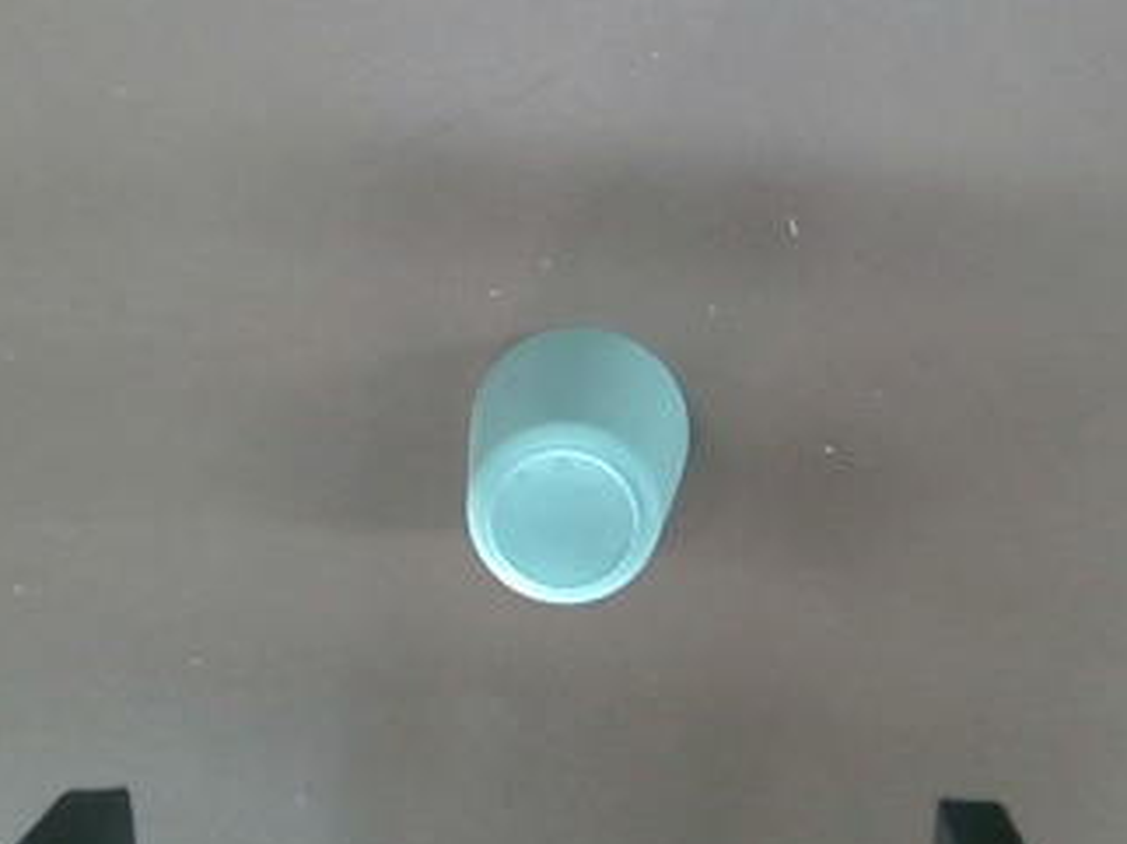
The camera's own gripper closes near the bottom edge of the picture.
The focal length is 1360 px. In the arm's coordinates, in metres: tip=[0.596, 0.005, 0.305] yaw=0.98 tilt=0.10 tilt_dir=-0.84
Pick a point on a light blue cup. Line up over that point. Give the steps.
Light blue cup: pixel (579, 439)
Where the gripper would land: (619, 321)
Offset right in the picture ≈ -0.009 m
Offset up in the picture ≈ -0.018 m
Picture right, in the arm's axes = (cos(yaw), sin(yaw)) = (cos(0.98), sin(0.98)) = (0.557, 0.830)
Picture up, in the arm's axes = (-sin(yaw), cos(yaw)) = (-0.830, 0.557)
Move = offset right * picture right + offset up * picture up = -0.009 * (0.557, 0.830) + (-0.018) * (-0.830, 0.557) = (0.010, -0.017) m
New position = tip + move = (0.596, 0.005) + (0.010, -0.017) = (0.606, -0.012) m
Distance to move = sqrt(0.010^2 + (-0.017)^2) = 0.01972 m
Lined up already (within 0.02 m)? 0.01972 < 0.02, so yes
